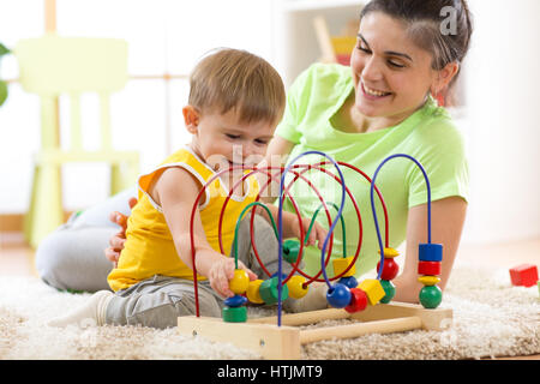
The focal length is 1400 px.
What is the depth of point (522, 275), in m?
2.512
